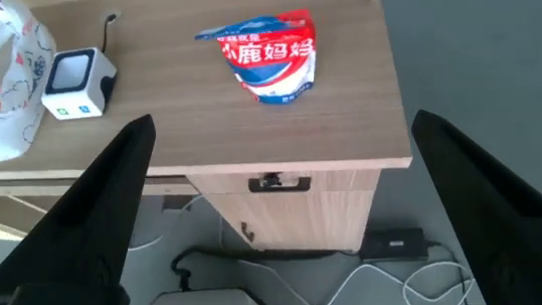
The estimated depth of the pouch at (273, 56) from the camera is 45 cm.
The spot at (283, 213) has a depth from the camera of 72 cm.
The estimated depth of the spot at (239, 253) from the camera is 113 cm.
